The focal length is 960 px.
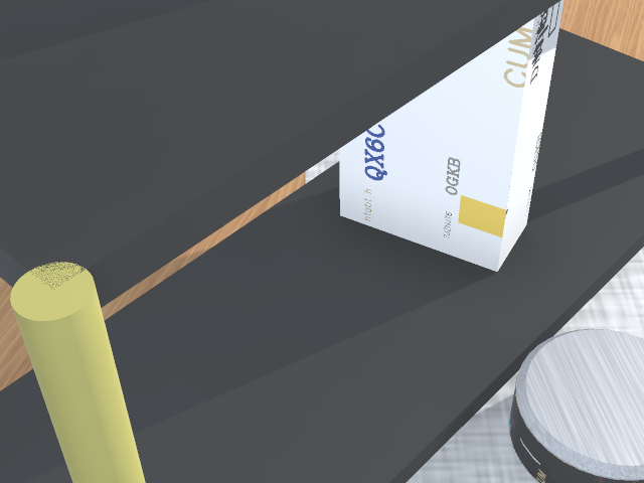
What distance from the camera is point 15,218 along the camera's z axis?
23.2cm

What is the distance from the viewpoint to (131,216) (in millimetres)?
231

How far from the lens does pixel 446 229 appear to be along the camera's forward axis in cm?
52.0

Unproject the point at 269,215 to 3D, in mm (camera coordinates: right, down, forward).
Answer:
(-31, -15, 558)

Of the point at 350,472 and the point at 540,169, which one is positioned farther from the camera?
the point at 540,169

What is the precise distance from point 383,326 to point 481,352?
0.051 m

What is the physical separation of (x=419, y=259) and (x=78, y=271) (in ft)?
1.082

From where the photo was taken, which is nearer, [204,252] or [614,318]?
[614,318]

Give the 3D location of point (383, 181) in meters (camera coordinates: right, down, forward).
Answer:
(0.034, -0.032, 0.521)

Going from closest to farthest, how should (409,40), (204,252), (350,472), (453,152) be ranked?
(409,40) → (350,472) → (453,152) → (204,252)

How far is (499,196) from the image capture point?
1.596 ft

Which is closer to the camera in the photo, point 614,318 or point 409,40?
point 409,40

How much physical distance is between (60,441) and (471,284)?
0.311 meters

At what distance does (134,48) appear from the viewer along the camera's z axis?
288mm

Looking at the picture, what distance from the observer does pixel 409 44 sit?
28.6cm

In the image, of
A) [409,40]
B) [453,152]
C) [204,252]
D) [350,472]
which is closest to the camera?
[409,40]

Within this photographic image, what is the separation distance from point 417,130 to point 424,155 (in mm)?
15

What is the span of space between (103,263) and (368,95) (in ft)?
0.304

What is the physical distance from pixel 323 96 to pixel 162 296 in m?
0.268

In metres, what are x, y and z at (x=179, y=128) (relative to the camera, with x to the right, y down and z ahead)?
(-0.038, -0.030, 0.257)

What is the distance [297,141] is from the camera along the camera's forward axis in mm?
256

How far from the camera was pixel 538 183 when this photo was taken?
1.886ft

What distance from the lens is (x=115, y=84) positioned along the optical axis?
10.78 inches
